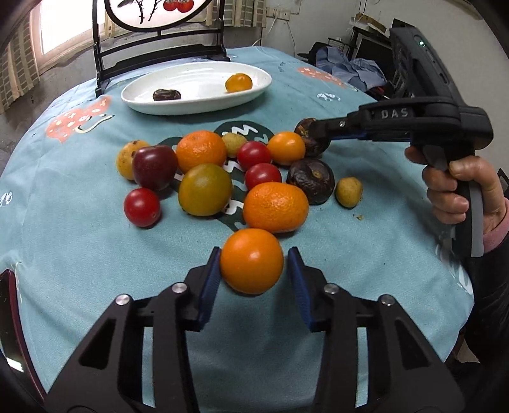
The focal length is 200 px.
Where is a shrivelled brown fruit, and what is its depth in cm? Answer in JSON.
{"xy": [311, 181], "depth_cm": 15.7}
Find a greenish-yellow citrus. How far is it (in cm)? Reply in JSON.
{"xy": [205, 189], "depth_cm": 13.0}
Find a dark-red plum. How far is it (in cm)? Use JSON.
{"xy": [155, 167], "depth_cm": 13.2}
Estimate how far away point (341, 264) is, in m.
0.132
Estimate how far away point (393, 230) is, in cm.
15.2
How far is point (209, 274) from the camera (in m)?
0.090
